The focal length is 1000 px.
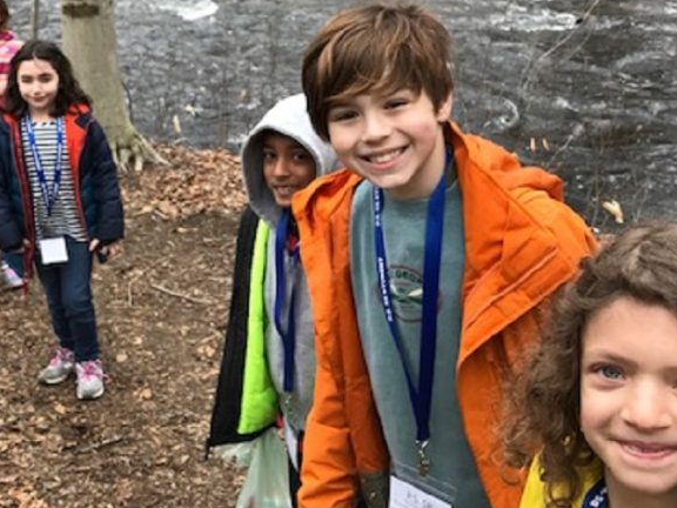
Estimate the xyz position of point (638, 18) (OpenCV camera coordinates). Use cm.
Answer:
(501, -394, 1715)

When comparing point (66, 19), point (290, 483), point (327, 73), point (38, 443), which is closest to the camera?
point (327, 73)

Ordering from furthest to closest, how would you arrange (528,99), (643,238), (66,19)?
(528,99) > (66,19) > (643,238)

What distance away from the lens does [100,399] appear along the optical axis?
538 centimetres

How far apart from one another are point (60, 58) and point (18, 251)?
100 centimetres

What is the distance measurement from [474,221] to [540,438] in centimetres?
52

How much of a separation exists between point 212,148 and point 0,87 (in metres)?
5.38

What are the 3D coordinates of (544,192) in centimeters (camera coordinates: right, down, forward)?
(47, -14, 231)

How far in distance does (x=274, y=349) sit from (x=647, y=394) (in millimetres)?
1554

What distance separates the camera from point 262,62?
1423 centimetres

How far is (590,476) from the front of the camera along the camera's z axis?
6.58 ft

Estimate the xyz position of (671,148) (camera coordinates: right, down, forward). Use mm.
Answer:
(3760, -1190, 11616)

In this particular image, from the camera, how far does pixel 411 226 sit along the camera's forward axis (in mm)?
2434

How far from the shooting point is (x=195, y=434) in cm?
517

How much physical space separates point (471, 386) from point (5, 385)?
386cm

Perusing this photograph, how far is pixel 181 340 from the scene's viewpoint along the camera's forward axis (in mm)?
6176

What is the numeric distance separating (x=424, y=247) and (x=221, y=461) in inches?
113

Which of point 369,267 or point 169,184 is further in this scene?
point 169,184

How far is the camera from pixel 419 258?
2.42 meters

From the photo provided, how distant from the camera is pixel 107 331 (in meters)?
6.19

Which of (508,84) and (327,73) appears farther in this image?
(508,84)

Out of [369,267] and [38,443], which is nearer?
[369,267]

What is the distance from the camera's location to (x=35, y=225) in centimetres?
494
